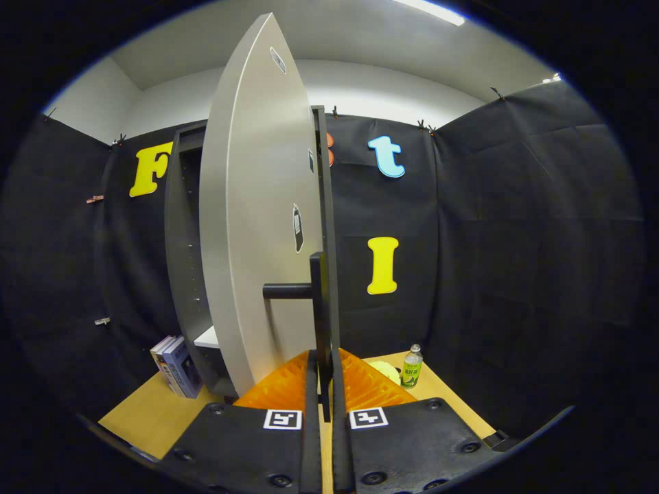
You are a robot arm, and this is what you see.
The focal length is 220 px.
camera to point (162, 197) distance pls ~69.7 cm
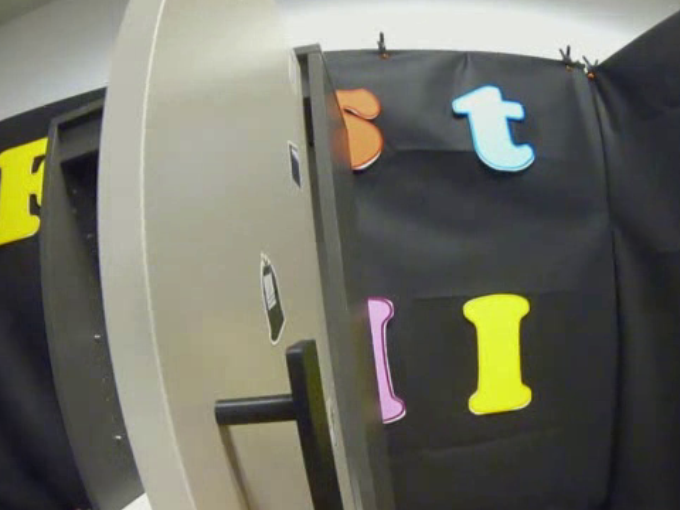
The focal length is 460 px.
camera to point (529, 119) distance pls ~87.8 cm
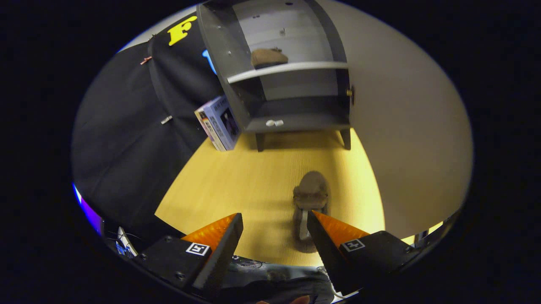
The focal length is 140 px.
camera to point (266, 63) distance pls ~32.3 cm
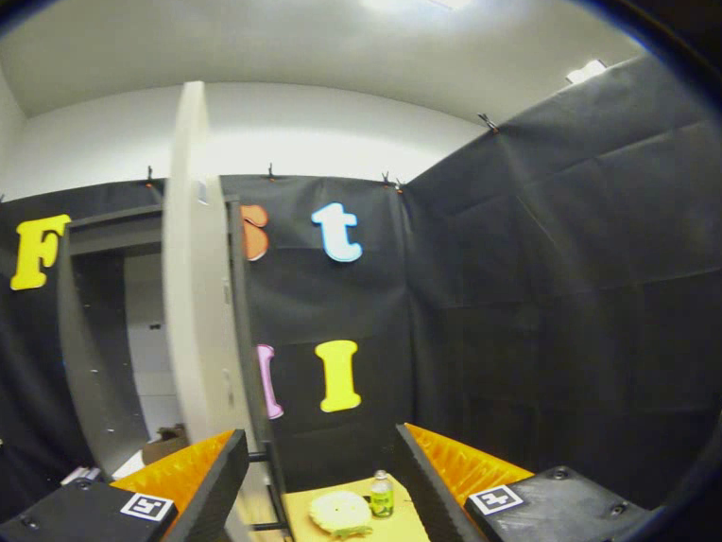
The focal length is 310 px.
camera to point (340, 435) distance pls ~87.5 cm
